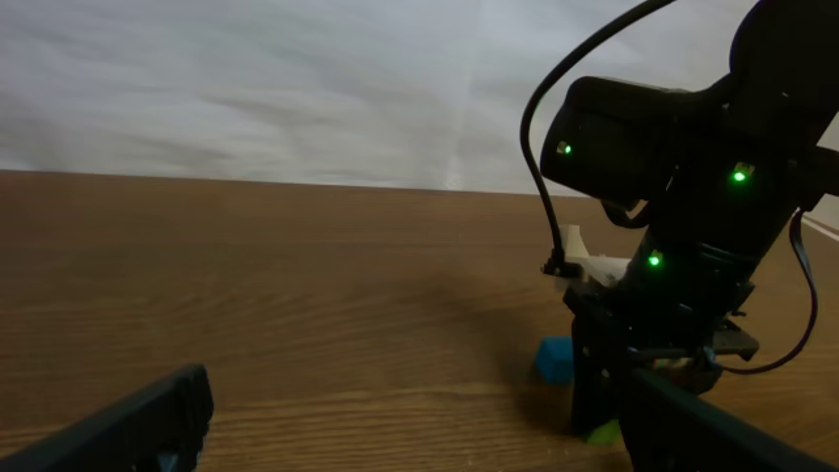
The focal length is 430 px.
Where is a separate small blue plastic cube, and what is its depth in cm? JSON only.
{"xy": [555, 355], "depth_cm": 34.8}
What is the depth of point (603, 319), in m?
0.26
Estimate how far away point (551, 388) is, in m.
0.35
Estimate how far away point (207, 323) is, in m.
0.35
